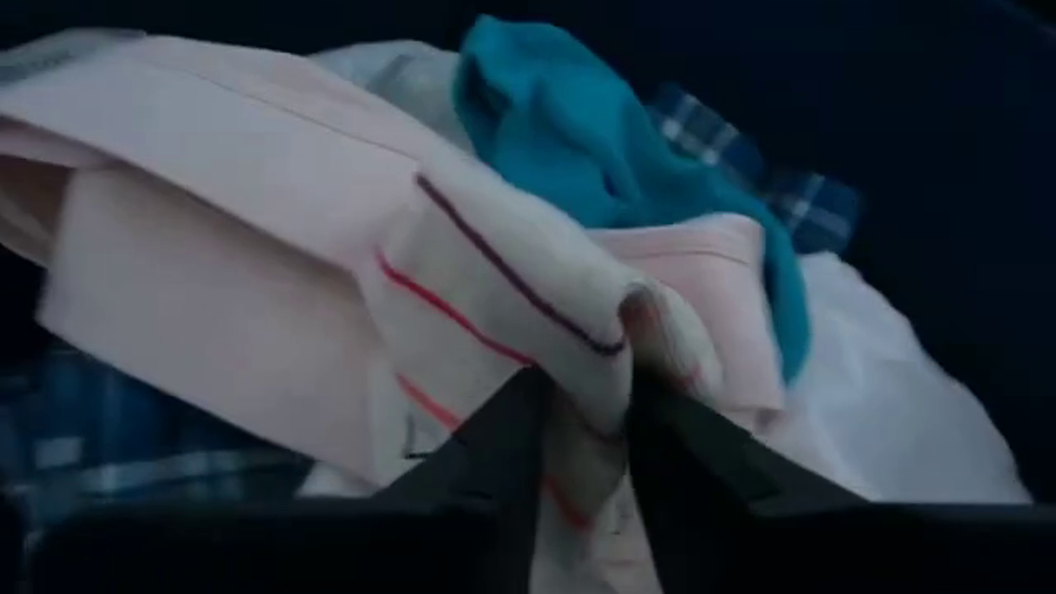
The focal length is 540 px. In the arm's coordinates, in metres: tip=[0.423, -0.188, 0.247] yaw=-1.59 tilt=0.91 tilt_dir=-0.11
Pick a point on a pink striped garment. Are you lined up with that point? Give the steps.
Pink striped garment: pixel (480, 281)
Going straight down, the gripper lands at: (582, 389)
Offset right in the image ≈ -0.022 m
Offset up in the image ≈ 0.015 m
Image right, in the arm's axes = (cos(yaw), sin(yaw)) = (cos(-1.59), sin(-1.59)) = (-0.019, -1.000)
Image up, in the arm's axes = (-sin(yaw), cos(yaw)) = (1.000, -0.019)
Move = offset right * image right + offset up * image up = -0.022 * (-0.019, -1.000) + 0.015 * (1.000, -0.019) = (0.015, 0.022) m
Target = tip + move = (0.423, -0.188) + (0.015, 0.022) = (0.438, -0.166) m
Distance to move = sqrt(0.015^2 + 0.022^2) = 0.027 m
Lined up (within 0.02 m)? 0.027 >= 0.02, so no
